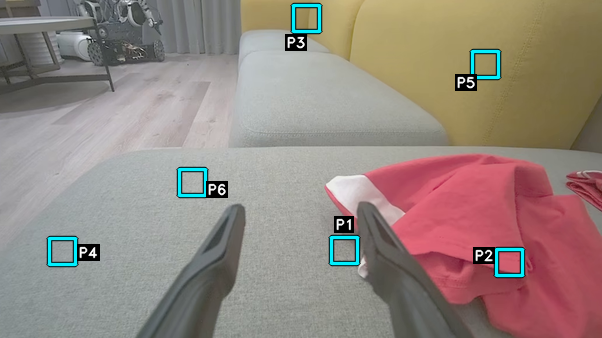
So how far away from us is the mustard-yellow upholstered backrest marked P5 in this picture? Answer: around 69.2 cm
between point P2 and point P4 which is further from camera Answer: point P4
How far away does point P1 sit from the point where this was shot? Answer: around 28.3 cm
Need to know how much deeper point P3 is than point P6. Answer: around 230.8 cm
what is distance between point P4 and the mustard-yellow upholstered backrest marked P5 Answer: around 87.4 cm
